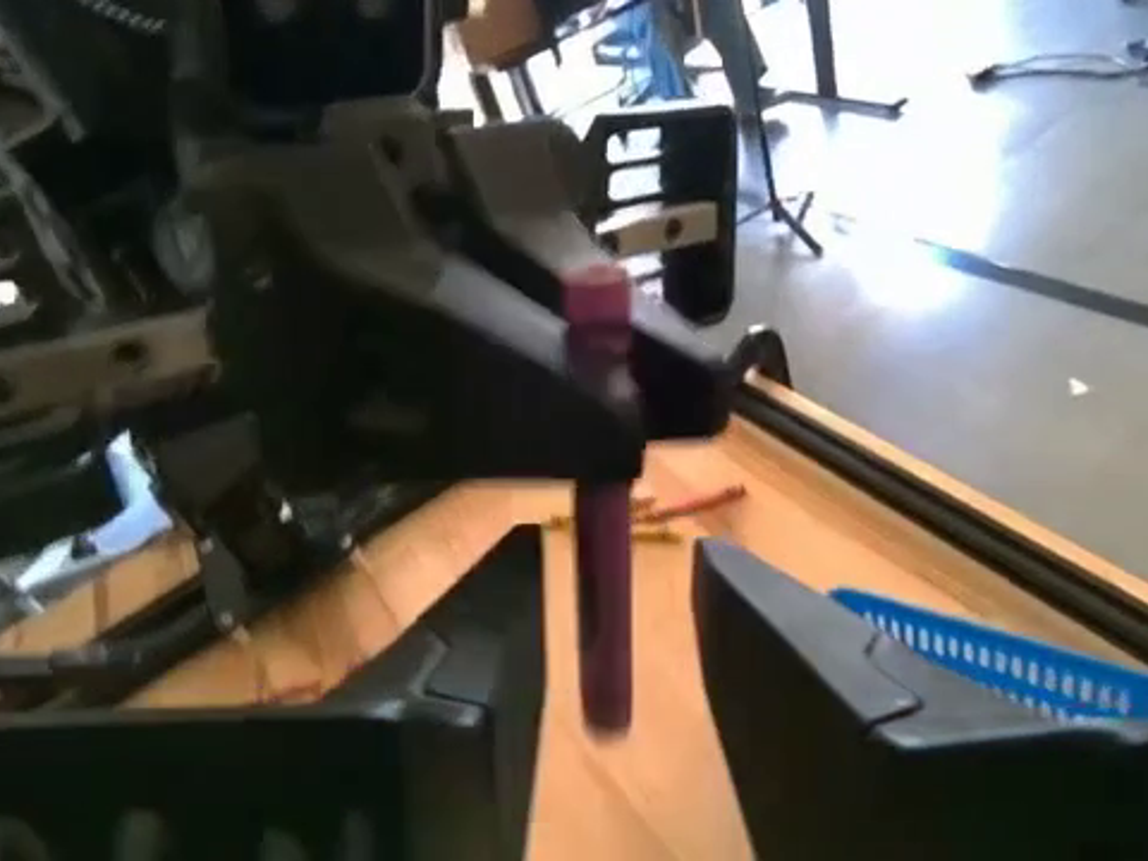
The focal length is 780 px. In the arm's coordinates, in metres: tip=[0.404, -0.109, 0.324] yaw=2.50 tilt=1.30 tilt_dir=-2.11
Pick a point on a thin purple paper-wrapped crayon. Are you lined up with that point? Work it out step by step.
Thin purple paper-wrapped crayon: pixel (594, 300)
Going straight down, the gripper lands at: (638, 563)
Offset right in the picture ≈ 0.004 m
Offset up in the picture ≈ 0.017 m
Picture right, in the arm's axes = (cos(yaw), sin(yaw)) = (cos(2.50), sin(2.50)) = (-0.801, 0.598)
Picture up, in the arm's axes = (-sin(yaw), cos(yaw)) = (-0.598, -0.801)
Move = offset right × picture right + offset up × picture up = 0.004 × (-0.801, 0.598) + 0.017 × (-0.598, -0.801) = (-0.013, -0.011) m
Goal = tip + move = (0.404, -0.109) + (-0.013, -0.011) = (0.391, -0.120) m
Length of the move = √((-0.013)² + (-0.011)²) = 0.017 m
Lined up (within 0.02 m)? 0.017 < 0.02, so yes
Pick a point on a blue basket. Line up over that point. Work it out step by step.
Blue basket: pixel (1063, 682)
Going straight down, the gripper lands at: (638, 563)
Offset right in the picture ≈ 0.134 m
Offset up in the picture ≈ 0.139 m (measured in the arm's xy plane; from this camera angle, the point appears below the landing spot)
Picture right, in the arm's axes = (cos(yaw), sin(yaw)) = (cos(2.50), sin(2.50)) = (-0.801, 0.598)
Picture up, in the arm's axes = (-sin(yaw), cos(yaw)) = (-0.598, -0.801)
Move = offset right × picture right + offset up × picture up = 0.134 × (-0.801, 0.598) + 0.139 × (-0.598, -0.801) = (-0.190, -0.031) m
Goal = tip + move = (0.404, -0.109) + (-0.190, -0.031) = (0.214, -0.140) m
Length of the move = √((-0.190)² + (-0.031)²) = 0.193 m
Already lined up (within 0.02 m)? 0.193 ≥ 0.02, so no
